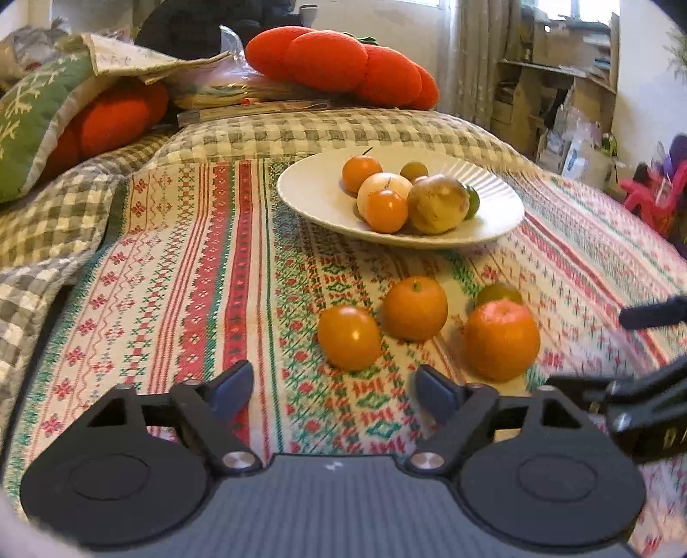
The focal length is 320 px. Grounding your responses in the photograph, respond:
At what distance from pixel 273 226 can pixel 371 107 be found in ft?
1.076

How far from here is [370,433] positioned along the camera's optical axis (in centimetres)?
13.7

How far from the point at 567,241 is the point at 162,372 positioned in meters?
0.388

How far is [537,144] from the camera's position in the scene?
181.9 centimetres

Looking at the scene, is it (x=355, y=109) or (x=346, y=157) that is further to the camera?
(x=355, y=109)

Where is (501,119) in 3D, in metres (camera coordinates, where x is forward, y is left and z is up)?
(1.874, -1.247, 1.292)

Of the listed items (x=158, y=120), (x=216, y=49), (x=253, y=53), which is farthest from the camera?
(x=216, y=49)

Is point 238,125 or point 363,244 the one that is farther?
point 238,125

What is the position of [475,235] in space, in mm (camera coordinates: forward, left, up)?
(213, -102, 42)

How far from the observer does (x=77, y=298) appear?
0.208 meters

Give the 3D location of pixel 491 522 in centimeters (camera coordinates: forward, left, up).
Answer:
(3.9, -2.7, -3.9)

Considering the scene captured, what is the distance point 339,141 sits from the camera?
35.8 cm

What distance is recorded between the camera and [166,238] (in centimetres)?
28.0

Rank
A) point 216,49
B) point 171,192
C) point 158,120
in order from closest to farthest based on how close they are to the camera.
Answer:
point 171,192, point 158,120, point 216,49

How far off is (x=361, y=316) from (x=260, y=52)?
19.51 inches

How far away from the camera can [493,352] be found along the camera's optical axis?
142 mm

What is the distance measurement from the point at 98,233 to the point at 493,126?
257.0 centimetres

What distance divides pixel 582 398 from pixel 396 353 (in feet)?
0.347

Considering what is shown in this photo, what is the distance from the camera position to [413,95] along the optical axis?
45.1 cm

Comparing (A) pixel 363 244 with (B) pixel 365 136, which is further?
(B) pixel 365 136

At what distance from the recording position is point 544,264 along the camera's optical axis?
0.791ft

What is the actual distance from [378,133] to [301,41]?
20.9 centimetres

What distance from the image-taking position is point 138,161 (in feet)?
1.288
